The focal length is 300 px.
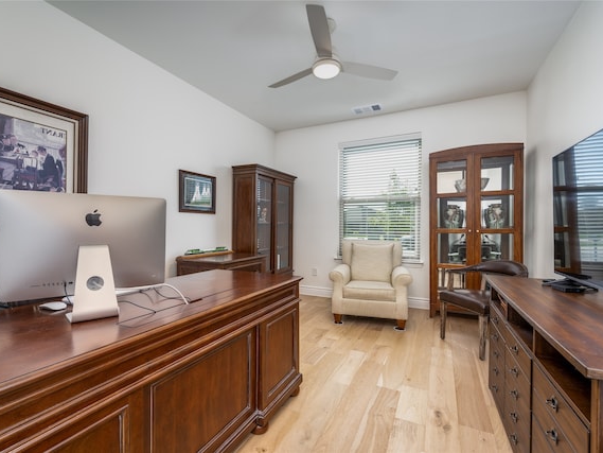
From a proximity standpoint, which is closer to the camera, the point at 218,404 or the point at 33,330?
the point at 33,330

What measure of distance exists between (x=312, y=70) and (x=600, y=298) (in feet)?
7.75

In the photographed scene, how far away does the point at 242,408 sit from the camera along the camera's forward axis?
1.52m

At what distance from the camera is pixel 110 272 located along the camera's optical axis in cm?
114

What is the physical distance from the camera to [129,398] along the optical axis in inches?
37.1

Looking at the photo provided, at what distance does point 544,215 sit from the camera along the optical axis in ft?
9.70

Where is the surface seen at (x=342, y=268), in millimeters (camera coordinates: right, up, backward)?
(506, -524, -3716)

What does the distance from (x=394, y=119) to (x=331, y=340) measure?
3.11 meters

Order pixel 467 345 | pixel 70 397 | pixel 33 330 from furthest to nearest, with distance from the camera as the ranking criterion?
pixel 467 345, pixel 33 330, pixel 70 397

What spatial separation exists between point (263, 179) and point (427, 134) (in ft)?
7.56

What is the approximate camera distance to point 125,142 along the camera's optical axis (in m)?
2.68

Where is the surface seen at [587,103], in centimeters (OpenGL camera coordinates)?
(198, 85, -214)

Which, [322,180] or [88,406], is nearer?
[88,406]

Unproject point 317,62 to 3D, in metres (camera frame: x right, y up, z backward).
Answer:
(0.12, 1.31, -2.37)

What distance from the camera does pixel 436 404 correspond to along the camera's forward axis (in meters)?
1.96

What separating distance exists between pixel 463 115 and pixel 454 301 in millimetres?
2466

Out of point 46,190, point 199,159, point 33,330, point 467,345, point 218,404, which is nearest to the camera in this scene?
point 33,330

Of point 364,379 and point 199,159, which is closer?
point 364,379

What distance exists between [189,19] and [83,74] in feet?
3.14

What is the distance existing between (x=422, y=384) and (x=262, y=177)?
293 centimetres

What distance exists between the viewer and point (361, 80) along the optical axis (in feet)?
10.7

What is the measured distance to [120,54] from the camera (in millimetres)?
2606

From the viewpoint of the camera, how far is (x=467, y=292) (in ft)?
9.97
